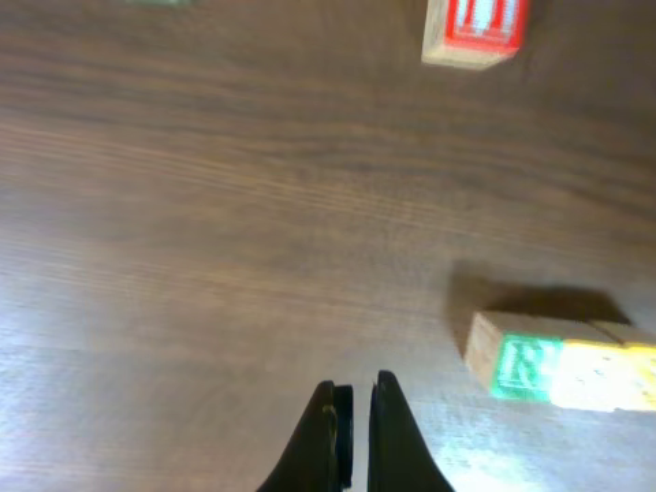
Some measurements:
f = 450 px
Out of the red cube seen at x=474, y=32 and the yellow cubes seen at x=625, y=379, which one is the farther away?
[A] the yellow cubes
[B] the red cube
A
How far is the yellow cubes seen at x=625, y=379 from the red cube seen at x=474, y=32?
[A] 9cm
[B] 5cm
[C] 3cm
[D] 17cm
D
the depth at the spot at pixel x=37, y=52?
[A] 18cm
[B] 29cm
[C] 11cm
A
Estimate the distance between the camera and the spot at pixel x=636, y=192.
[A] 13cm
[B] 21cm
B
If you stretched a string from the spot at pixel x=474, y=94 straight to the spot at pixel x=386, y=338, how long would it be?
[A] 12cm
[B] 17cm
A
